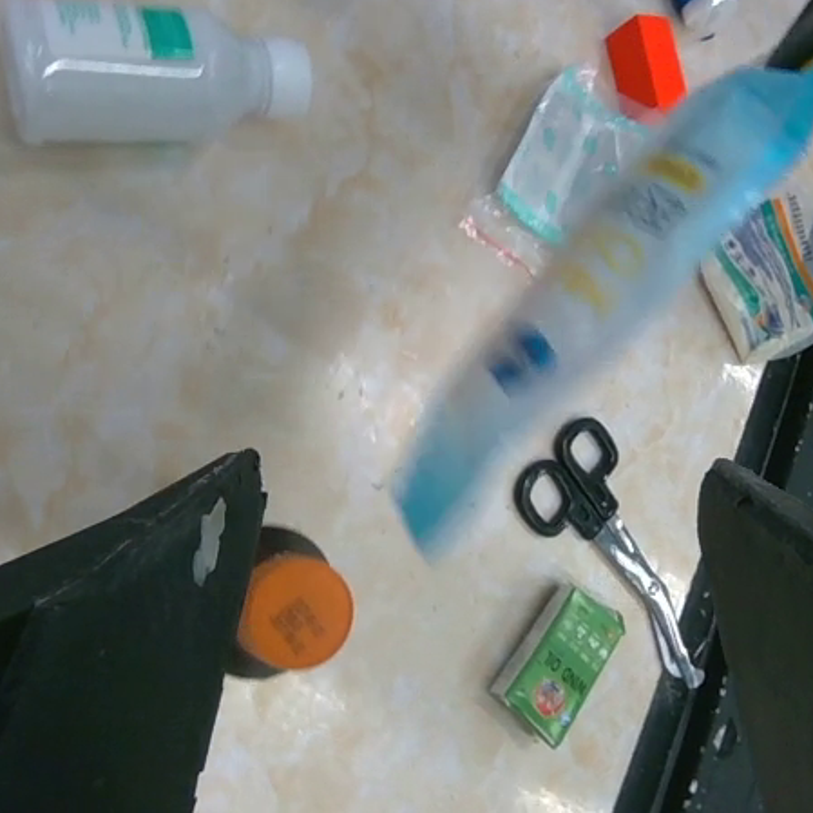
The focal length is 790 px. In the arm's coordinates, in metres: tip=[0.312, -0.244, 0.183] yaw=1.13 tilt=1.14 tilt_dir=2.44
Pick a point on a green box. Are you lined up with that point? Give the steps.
Green box: at (553, 669)
Going straight down, the gripper lands at: (394, 490)
Offset right in the picture ≈ 0.126 m
Offset up in the picture ≈ -0.066 m
Picture right, in the arm's axes = (cos(yaw), sin(yaw)) = (cos(1.13), sin(1.13)) = (0.427, 0.904)
Picture up, in the arm's axes = (-sin(yaw), cos(yaw)) = (-0.904, 0.427)
Move = offset right × picture right + offset up × picture up = 0.126 × (0.427, 0.904) + (-0.066) × (-0.904, 0.427) = (0.113, 0.086) m
Target = tip + move = (0.312, -0.244) + (0.113, 0.086) = (0.425, -0.158) m
Length of the move = √(0.113² + 0.086²) = 0.142 m
Lined up (within 0.02 m)? 0.142 ≥ 0.02, so no
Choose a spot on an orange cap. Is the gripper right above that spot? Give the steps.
Orange cap: at (297, 612)
Going straight down, the gripper lands at: (394, 490)
Offset right in the picture ≈ -0.011 m
Offset up in the picture ≈ -0.030 m
Picture right, in the arm's axes = (cos(yaw), sin(yaw)) = (cos(1.13), sin(1.13)) = (0.427, 0.904)
Picture up, in the arm's axes = (-sin(yaw), cos(yaw)) = (-0.904, 0.427)
Move = offset right × picture right + offset up × picture up = -0.011 × (0.427, 0.904) + (-0.030) × (-0.904, 0.427) = (0.022, -0.023) m
Target = tip + move = (0.312, -0.244) + (0.022, -0.023) = (0.334, -0.267) m
Length of the move = √(0.022² + (-0.023)²) = 0.032 m
Lined up (within 0.02 m)? 0.032 ≥ 0.02, so no
